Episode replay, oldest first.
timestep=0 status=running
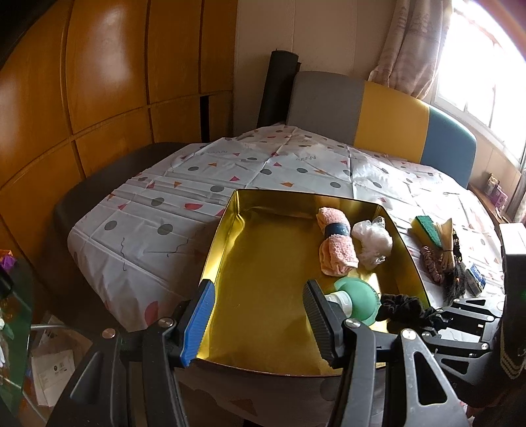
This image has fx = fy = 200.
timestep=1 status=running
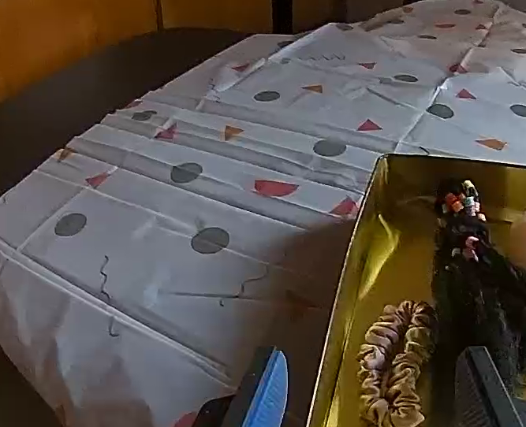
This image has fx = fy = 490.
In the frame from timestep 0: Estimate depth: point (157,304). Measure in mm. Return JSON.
{"answer_mm": 225}
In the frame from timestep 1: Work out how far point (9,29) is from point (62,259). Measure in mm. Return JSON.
{"answer_mm": 515}
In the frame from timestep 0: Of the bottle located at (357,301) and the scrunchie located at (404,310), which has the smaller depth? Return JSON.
{"answer": "scrunchie"}
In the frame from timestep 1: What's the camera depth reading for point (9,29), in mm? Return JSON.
{"answer_mm": 670}
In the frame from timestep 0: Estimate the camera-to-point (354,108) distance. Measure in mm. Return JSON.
{"answer_mm": 798}
